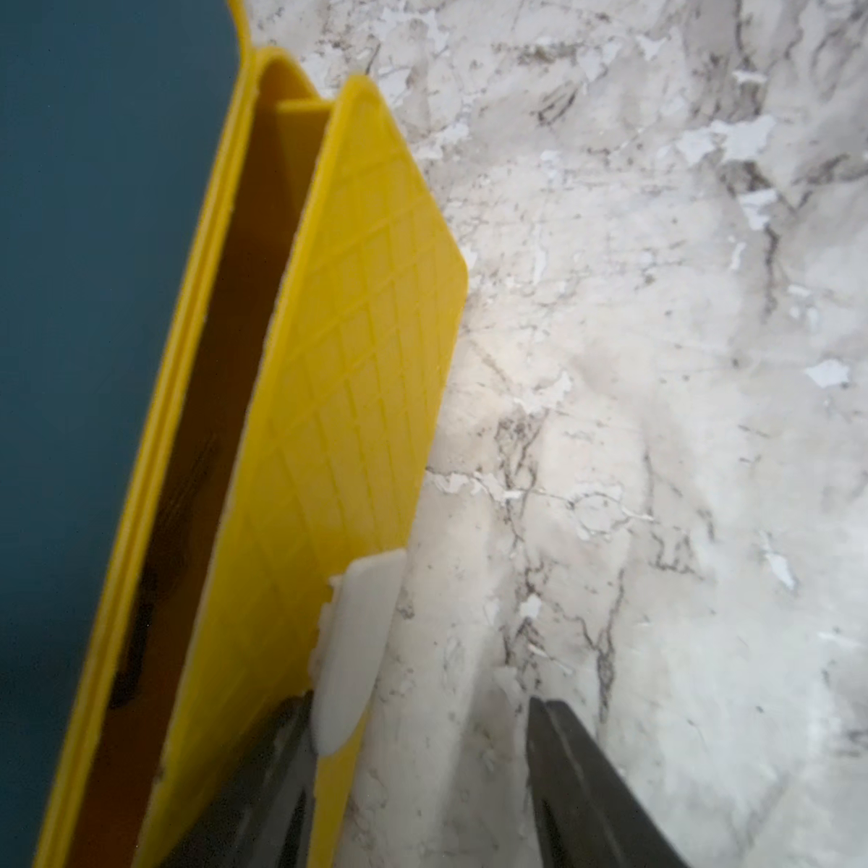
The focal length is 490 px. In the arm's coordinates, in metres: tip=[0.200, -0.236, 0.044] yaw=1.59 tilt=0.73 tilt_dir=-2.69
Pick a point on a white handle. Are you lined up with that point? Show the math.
White handle: at (356, 653)
Spot straight below the gripper: (467, 670)
Gap right in the image ~ -0.016 m
Gap up in the image ~ 0.009 m
Image right, in the arm's axes = (cos(yaw), sin(yaw)) = (cos(1.59), sin(1.59)) = (-0.019, 1.000)
Image up, in the arm's axes = (-sin(yaw), cos(yaw)) = (-1.000, -0.019)
Move = gap right * image right + gap up * image up = -0.016 * (-0.019, 1.000) + 0.009 * (-1.000, -0.019) = (-0.009, -0.016) m
Target = tip + move = (0.200, -0.236) + (-0.009, -0.016) = (0.191, -0.252) m
Distance to move = sqrt((-0.009)**2 + (-0.016)**2) = 0.018 m
Lined up (within 0.02 m)? 0.018 < 0.02, so yes
